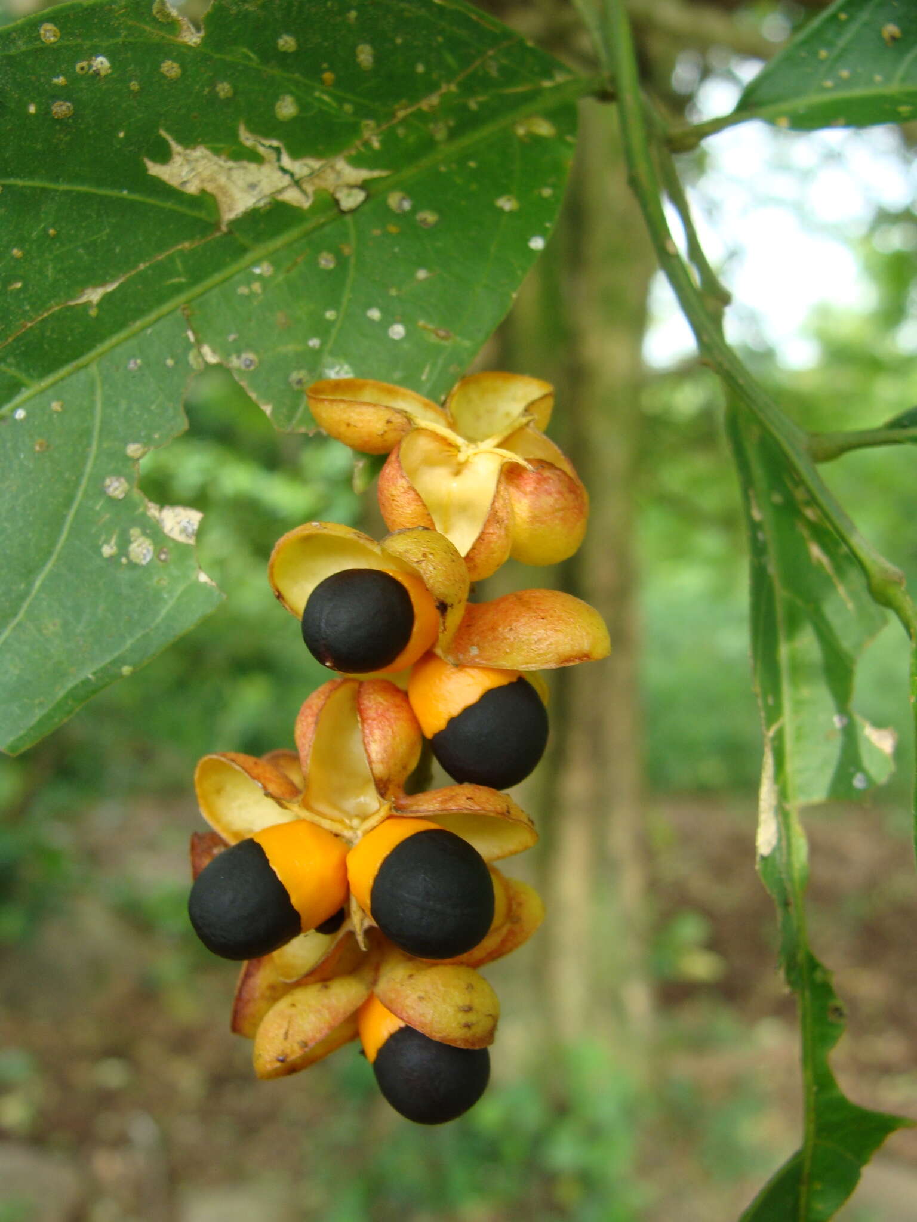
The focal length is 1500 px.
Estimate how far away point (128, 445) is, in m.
0.149
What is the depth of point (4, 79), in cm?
14.0
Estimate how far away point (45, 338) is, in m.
0.145
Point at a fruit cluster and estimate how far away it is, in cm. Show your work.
Pixel: (409, 678)
Edges: (329, 1051), (476, 379)
Span in the image = √((476 - 329)² + (1051 - 379)²) = 688 px
True span ≈ 6.0 cm
Distance from the camera = focal length × true span / span in the image = 1500 × 6.0 / 688 = 13.1 cm
